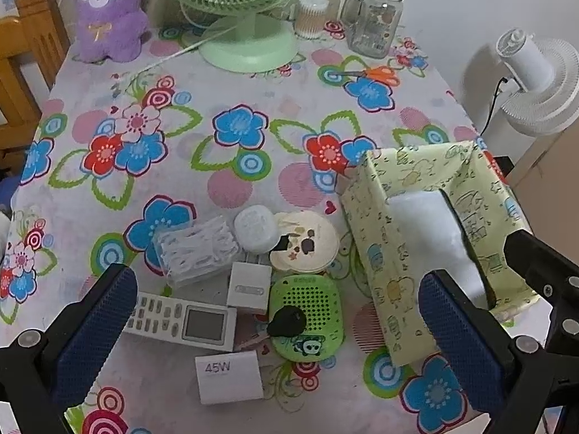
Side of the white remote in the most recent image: left.
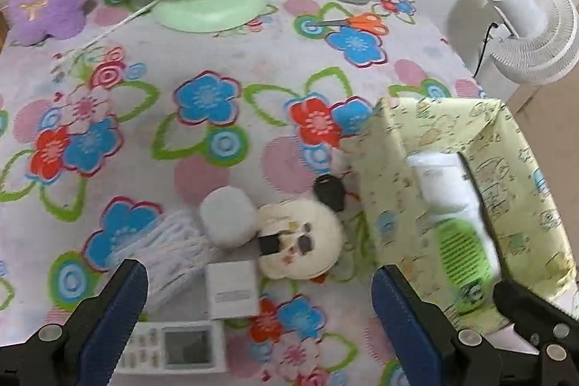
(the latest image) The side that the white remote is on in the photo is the left.
